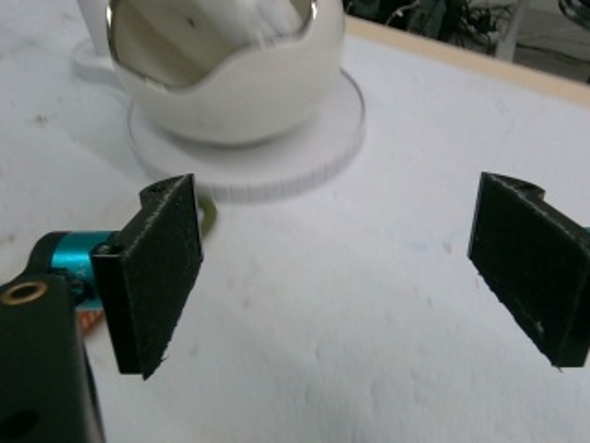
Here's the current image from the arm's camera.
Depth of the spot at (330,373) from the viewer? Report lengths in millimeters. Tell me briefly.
The camera is separated from the spot at (330,373) by 176mm.

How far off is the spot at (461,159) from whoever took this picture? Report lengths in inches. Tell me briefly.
From where the picture was taken, the spot at (461,159) is about 10.6in away.

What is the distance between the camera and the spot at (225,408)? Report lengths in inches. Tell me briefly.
The spot at (225,408) has a depth from the camera of 6.6in.

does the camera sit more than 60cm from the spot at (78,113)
No.

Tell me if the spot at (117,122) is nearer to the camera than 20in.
Yes.

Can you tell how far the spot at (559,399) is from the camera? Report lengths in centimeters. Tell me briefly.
Measured from the camera, the spot at (559,399) is 16.8cm away.

